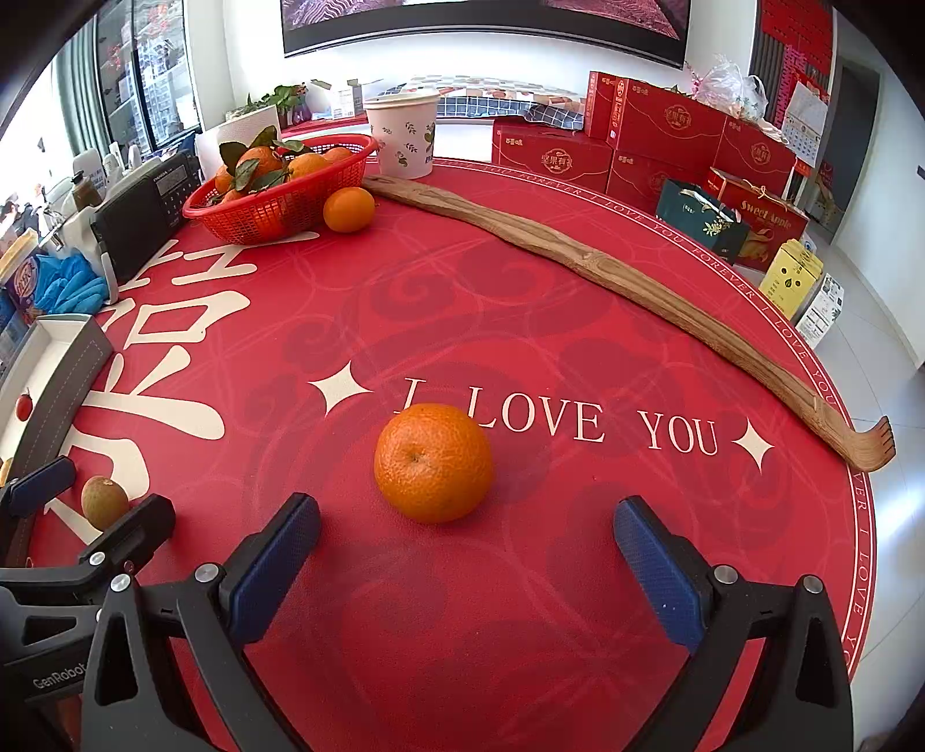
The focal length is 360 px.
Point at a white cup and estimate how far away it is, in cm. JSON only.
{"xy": [403, 121], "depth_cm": 23.2}
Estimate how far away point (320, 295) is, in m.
0.179
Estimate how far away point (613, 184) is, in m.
1.017
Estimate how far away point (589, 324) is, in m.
0.166
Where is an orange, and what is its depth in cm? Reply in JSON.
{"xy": [432, 463], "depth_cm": 9.0}
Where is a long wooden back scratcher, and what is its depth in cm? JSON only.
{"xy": [679, 312], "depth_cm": 16.3}
